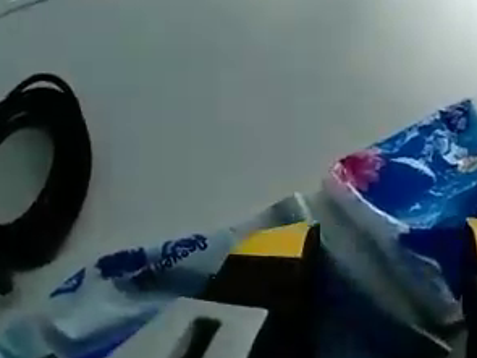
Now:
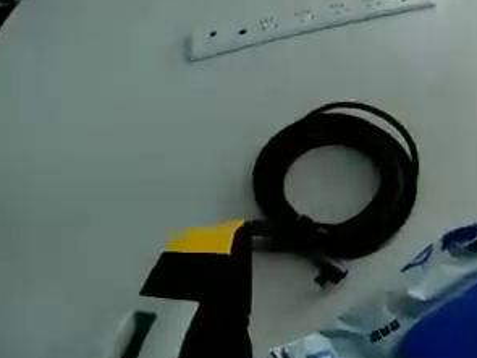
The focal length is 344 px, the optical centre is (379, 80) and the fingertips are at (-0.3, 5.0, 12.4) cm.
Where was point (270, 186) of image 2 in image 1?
out of view
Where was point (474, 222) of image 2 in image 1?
[141, 247]
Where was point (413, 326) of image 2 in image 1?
out of view
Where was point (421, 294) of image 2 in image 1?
[71, 331]
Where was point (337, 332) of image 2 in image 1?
[5, 351]
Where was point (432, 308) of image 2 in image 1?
[87, 350]
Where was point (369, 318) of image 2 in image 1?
[26, 345]
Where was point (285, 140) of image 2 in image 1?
out of view
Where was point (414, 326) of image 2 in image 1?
out of view
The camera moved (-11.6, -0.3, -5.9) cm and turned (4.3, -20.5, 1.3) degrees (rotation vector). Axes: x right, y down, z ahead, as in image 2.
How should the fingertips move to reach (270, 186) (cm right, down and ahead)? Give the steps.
Match in image 1: out of view, so can't triangulate
Depth by eye ~ 20.1 cm
Right of the camera ~ -6.8 cm
Down from the camera ~ 6.7 cm
Offset = (right, down, depth) - fingertips = (-6.8, 6.7, 20.1) - (-0.3, 5.0, 12.4) = (-6.5, 1.7, 7.7) cm
Between the fingers? no
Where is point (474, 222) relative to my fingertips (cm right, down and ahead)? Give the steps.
Match in image 1: (141, 247)
Lens distortion: too large to triangulate
Depth by eye ~ 19.2 cm
Right of the camera ~ 5.8 cm
Down from the camera ~ 8.7 cm
Offset = (right, down, depth) - fingertips = (5.8, 8.7, 19.2) - (-0.3, 5.0, 12.4) = (6.1, 3.7, 6.8) cm
Between the fingers? no
